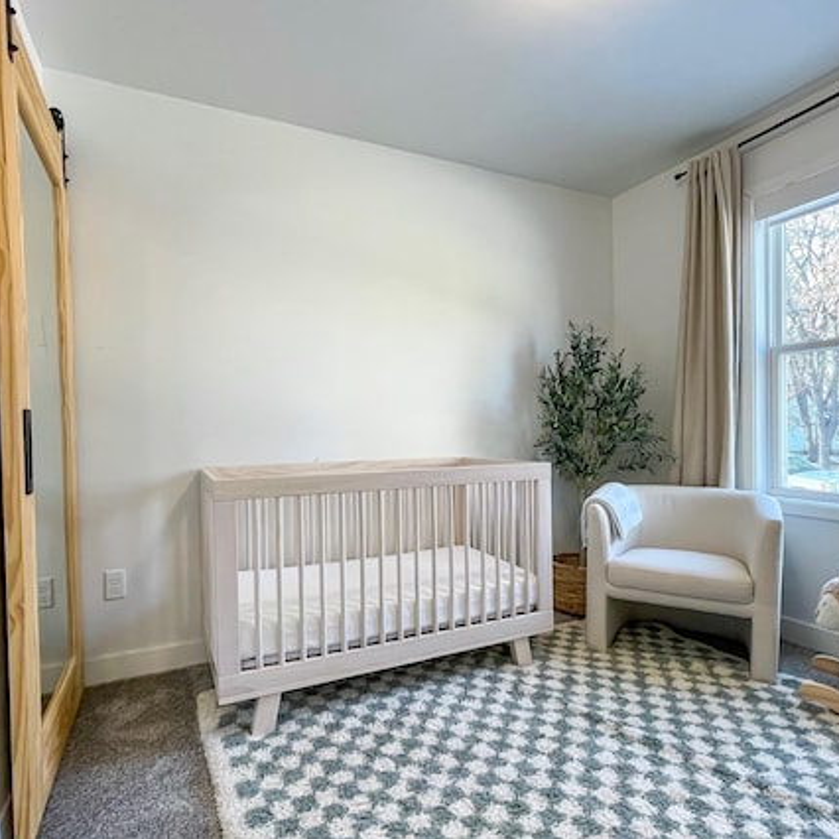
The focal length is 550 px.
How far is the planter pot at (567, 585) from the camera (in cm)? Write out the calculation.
Edges: (569, 552), (569, 616)
Actual size ≈ 33.0 cm
Size in the image = 616 - 552 = 64 px
Distance = focal length · actual size / size in the image = 550 · 33.0 / 64 = 283.6 cm
